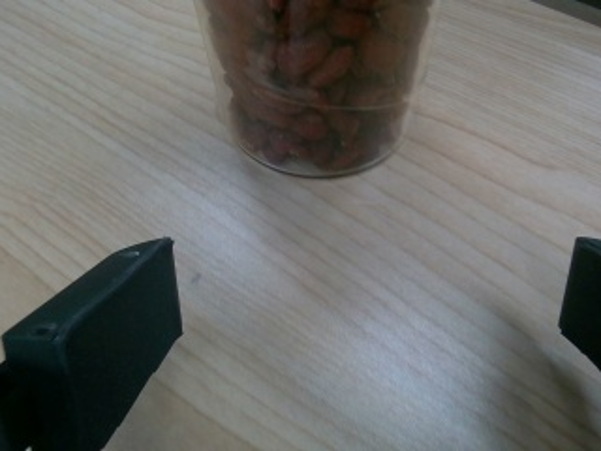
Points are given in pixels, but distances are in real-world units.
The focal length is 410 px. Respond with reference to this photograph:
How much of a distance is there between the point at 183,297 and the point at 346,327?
43mm

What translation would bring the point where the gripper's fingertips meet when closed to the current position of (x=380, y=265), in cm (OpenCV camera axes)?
(0.4, 0.5, 0.1)

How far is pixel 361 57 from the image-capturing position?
9.3cm

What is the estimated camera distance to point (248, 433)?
0.304 feet

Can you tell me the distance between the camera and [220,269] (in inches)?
4.47

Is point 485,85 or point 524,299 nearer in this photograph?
point 524,299

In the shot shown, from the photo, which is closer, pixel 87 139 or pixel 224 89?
pixel 224 89

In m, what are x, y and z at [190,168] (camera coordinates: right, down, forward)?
(-0.034, -0.018, 0.132)

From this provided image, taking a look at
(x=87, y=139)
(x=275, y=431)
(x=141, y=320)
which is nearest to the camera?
(x=141, y=320)

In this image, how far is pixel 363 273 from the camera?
0.364 ft

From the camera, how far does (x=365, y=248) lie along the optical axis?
11.5 centimetres

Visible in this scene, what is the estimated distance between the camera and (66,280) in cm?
11.4

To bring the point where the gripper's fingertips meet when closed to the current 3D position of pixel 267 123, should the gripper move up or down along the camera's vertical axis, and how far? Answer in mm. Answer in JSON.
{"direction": "up", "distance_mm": 35}

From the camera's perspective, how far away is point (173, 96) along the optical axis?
149 mm

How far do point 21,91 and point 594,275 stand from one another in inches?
7.18

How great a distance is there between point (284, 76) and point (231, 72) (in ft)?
0.06

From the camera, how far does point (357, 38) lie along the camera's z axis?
0.291ft

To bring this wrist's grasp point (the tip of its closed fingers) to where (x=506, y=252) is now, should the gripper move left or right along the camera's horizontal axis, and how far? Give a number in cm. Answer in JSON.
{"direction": "right", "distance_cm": 4.0}

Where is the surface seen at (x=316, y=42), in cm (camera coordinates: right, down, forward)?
(0.4, -4.0, 8.9)

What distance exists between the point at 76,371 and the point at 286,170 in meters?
0.08

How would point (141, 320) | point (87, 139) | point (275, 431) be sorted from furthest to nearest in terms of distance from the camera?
point (87, 139), point (275, 431), point (141, 320)

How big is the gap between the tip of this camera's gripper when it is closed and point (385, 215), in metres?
0.01

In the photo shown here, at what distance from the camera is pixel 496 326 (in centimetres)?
10.2

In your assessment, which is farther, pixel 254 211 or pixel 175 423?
pixel 254 211

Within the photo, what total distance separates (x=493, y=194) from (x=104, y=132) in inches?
5.04

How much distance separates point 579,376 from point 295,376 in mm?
69

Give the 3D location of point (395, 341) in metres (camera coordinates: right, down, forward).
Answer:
(0.024, 0.029, 0.101)
